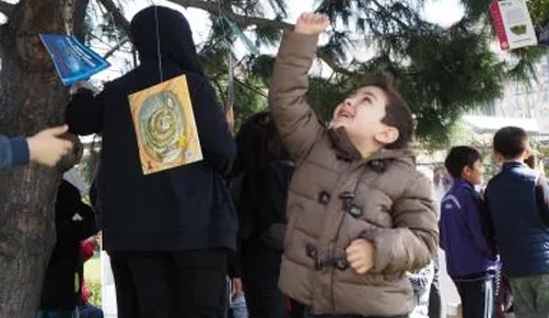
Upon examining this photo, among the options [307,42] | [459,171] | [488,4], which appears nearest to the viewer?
[307,42]

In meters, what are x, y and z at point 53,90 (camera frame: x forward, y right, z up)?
(3.69, -0.87, 0.27)

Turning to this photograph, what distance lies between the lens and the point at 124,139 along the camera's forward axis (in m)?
3.38

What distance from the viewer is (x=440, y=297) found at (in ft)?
28.1

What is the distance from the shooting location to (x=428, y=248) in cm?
298

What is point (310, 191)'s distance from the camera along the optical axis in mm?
3057

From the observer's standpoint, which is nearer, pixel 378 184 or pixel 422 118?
pixel 378 184

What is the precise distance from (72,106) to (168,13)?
1.64 feet

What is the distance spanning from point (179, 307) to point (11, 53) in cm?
123

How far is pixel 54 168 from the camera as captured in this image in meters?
3.62

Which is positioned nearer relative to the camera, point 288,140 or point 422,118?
point 288,140

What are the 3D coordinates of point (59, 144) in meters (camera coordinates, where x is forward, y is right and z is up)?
(2.51, -0.57, 0.04)

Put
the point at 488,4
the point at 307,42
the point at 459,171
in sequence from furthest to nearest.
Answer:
the point at 459,171 → the point at 488,4 → the point at 307,42

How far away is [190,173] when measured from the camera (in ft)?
10.8

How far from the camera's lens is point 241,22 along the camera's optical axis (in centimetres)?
453

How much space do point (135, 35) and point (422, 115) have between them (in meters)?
2.26

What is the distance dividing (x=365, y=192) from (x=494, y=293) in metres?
3.74

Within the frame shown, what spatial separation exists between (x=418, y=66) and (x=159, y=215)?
241 cm

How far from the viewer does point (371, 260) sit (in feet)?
9.22

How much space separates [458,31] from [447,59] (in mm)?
176

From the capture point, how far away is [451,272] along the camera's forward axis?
5555 mm

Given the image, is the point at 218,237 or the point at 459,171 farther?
the point at 459,171

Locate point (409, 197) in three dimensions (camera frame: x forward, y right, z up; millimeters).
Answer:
(3045, 433, -123)
